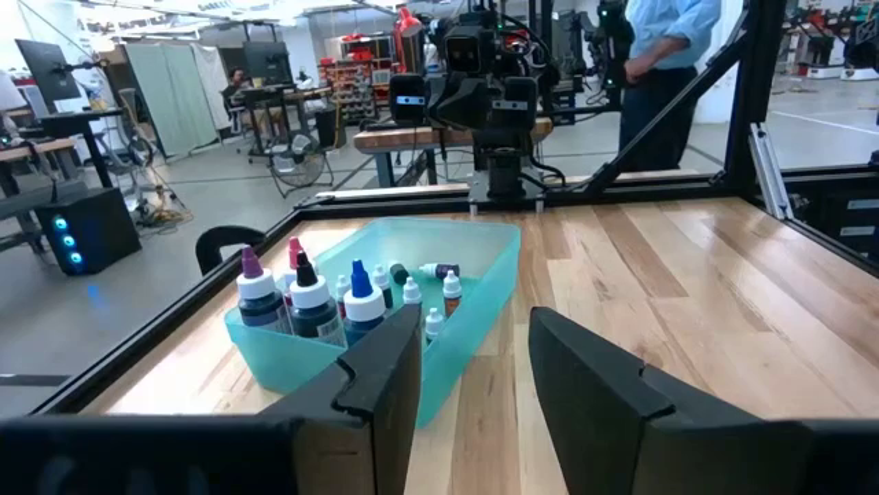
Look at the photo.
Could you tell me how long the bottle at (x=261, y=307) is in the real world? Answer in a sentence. It measures roughly 68 millimetres.
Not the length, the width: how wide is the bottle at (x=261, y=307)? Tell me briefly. 29 millimetres
